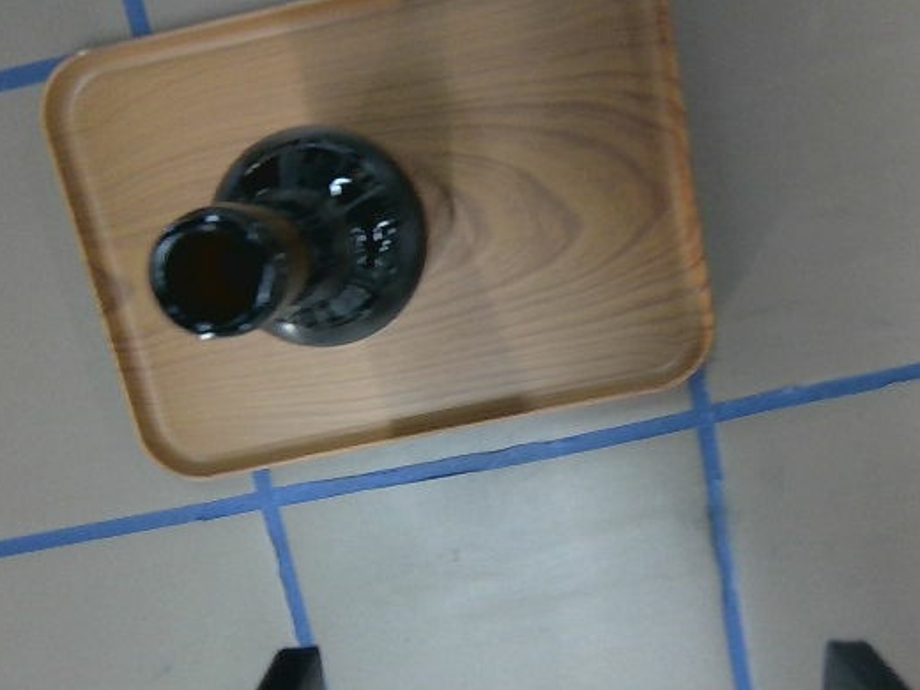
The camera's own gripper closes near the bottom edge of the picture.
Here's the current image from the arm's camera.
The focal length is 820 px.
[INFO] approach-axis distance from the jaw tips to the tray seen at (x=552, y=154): 272mm
